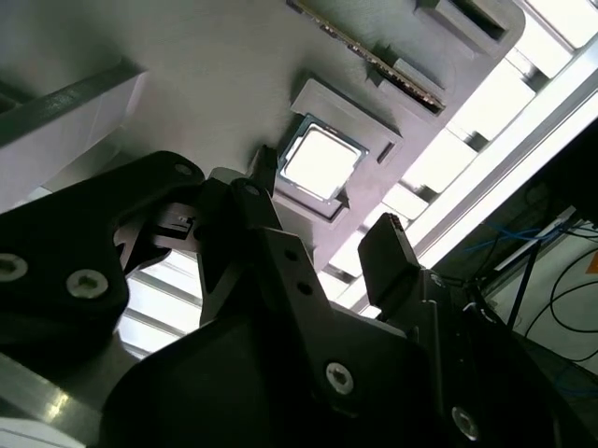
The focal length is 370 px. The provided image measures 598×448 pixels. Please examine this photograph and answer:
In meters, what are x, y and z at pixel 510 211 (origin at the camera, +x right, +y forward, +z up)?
(0.705, 1.217, 0.035)

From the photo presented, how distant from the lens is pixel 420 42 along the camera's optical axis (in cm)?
17.1

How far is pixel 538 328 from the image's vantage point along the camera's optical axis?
1.330 metres

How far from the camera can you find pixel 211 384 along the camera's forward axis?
6.1 cm

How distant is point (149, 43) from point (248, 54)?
4.7cm

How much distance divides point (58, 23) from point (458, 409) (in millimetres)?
214

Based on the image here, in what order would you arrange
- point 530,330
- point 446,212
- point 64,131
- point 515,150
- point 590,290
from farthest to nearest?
1. point 530,330
2. point 590,290
3. point 446,212
4. point 515,150
5. point 64,131

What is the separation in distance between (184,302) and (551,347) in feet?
5.198

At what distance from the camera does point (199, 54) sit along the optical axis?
6.88 inches

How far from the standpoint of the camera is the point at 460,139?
204mm

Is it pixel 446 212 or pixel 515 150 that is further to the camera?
pixel 446 212

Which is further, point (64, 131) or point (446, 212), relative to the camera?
point (446, 212)

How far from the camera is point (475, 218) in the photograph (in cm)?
23.1

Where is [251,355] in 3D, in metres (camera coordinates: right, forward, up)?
(-0.009, 0.069, -0.025)

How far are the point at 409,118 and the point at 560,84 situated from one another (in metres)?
0.079

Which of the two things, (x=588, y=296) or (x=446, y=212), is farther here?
(x=588, y=296)

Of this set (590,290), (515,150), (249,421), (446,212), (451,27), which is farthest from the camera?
(590,290)

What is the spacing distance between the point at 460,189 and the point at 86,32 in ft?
0.701

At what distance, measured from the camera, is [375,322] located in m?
0.092

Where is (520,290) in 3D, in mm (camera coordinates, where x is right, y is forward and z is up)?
(642, 1056, -198)

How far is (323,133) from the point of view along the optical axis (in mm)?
182

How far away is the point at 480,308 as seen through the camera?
112 millimetres

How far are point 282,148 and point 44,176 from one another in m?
0.110
